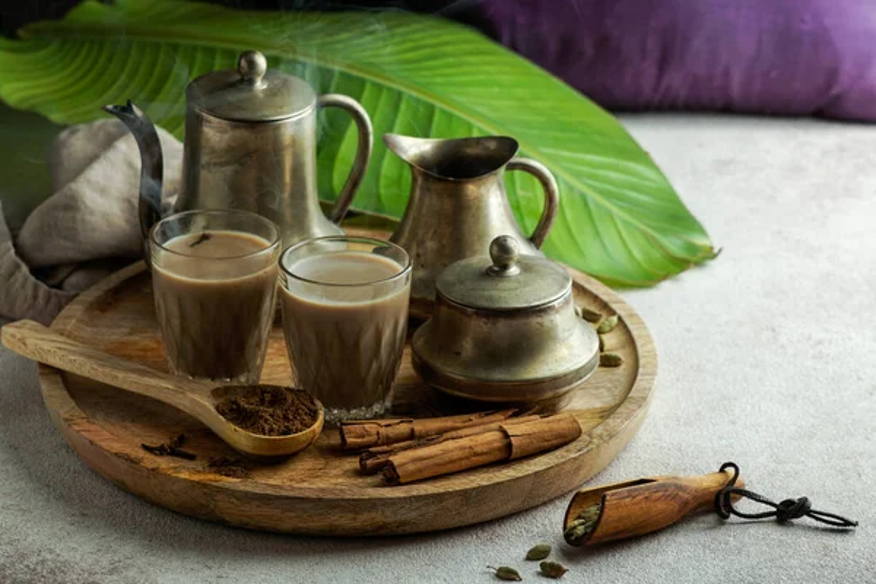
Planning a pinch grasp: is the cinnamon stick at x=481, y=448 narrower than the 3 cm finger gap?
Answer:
yes
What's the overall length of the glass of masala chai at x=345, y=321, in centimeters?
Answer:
9.1 cm
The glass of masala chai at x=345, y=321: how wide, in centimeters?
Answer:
6.2 cm
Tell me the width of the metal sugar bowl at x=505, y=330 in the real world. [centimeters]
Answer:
8.8 cm
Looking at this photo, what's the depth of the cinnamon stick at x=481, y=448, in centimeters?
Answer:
93.4 cm
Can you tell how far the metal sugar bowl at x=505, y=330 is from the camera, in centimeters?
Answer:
95.9 cm
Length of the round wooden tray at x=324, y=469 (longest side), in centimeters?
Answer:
27.9 cm
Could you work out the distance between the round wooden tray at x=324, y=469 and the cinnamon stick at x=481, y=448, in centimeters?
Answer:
7.7 cm
